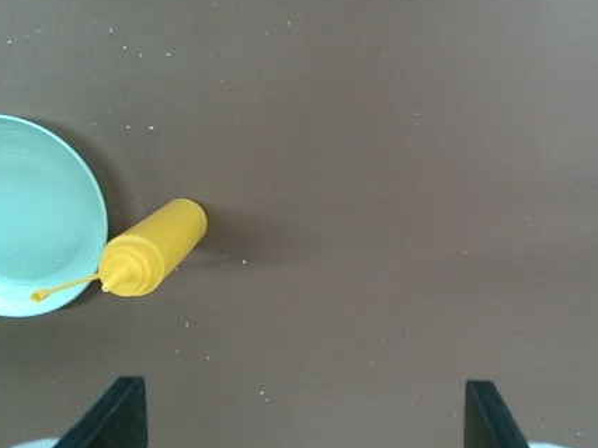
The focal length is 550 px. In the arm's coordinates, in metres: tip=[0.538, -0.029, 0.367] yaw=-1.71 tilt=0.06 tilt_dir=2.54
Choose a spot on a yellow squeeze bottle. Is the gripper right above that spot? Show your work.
Yellow squeeze bottle: pixel (139, 256)
Spot straight below the gripper: (342, 192)
Gap right in the picture ~ -0.143 m
Gap up in the picture ~ -0.021 m
Picture right, in the arm's axes = (cos(yaw), sin(yaw)) = (cos(-1.71), sin(-1.71)) = (-0.139, -0.990)
Picture up, in the arm's axes = (-sin(yaw), cos(yaw)) = (0.990, -0.139)
Move = gap right * picture right + gap up * picture up = -0.143 * (-0.139, -0.990) + (-0.021) * (0.990, -0.139) = (-0.001, 0.144) m
New position = tip + move = (0.538, -0.029) + (-0.001, 0.144) = (0.537, 0.115) m
Distance to move = sqrt((-0.001)**2 + 0.144**2) = 0.144 m
Lined up (within 0.02 m)? 0.144 >= 0.02, so no
